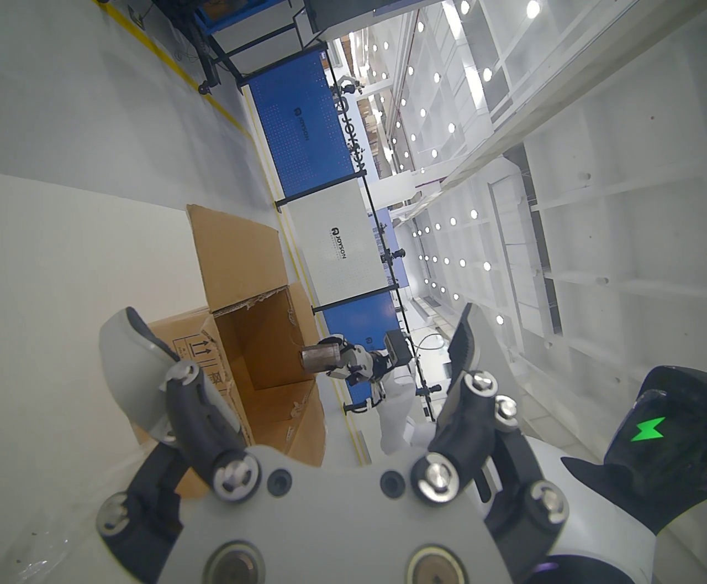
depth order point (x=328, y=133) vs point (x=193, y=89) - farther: point (x=328, y=133)
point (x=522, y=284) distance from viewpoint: 529 centimetres
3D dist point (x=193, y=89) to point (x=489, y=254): 608 centimetres
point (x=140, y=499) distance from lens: 6 centimetres
